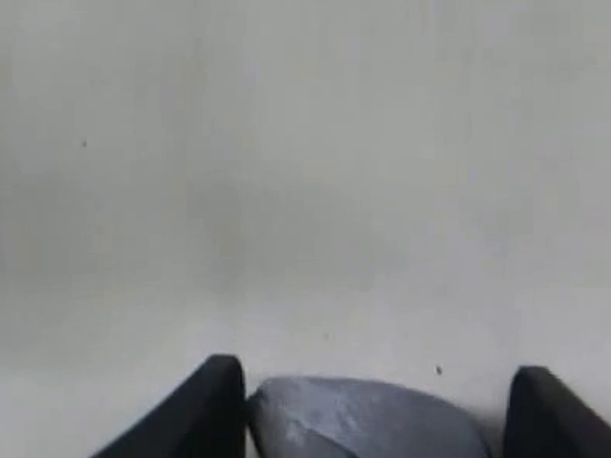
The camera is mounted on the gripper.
Input: I want to know how far the spot at (224, 429) is from the camera.
(1) 30 in
(2) 8 in
(3) 15 in
(4) 4 in
Output: (4)
Input: Can you estimate how far the spot at (53, 424) is from the spot at (224, 429)?
(1) 3 in
(2) 2 in
Output: (2)
Input: How far does the camera sit from the spot at (53, 424)?
(1) 10 in
(2) 17 in
(3) 6 in
(4) 3 in
Output: (3)
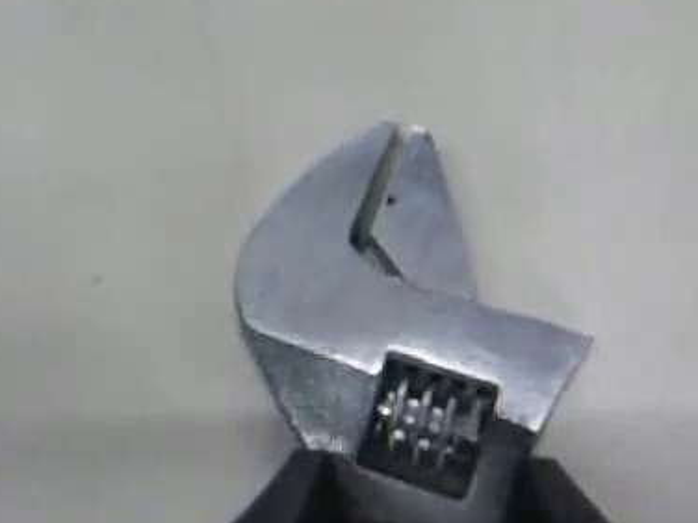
Input: I want to know how far the spot at (491, 484) is from the camera.
(1) 9 in
(2) 5 in
(3) 2 in
Output: (2)
Input: Can you estimate how far the spot at (491, 484) is from the adjustable wrench at (403, 334) (inches)? No need to be exact.
Output: 1 in
Input: How far does the camera sit from the spot at (645, 421)?
(1) 3 in
(2) 5 in
Output: (2)
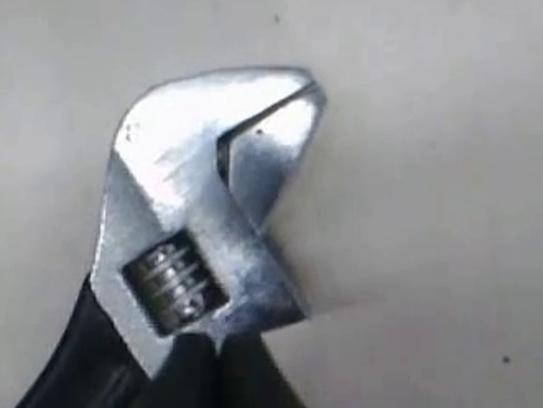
Input: I want to know how far the adjustable wrench at (191, 199) is from the camera.
(1) 8 in
(2) 5 in
Output: (2)
Input: Can you estimate how far the spot at (265, 405) is from the spot at (385, 252)?
(1) 3 in
(2) 2 in
Output: (1)
Input: How far does the camera sit from the spot at (265, 405) (inches)? No need to be exact.
Output: 4 in
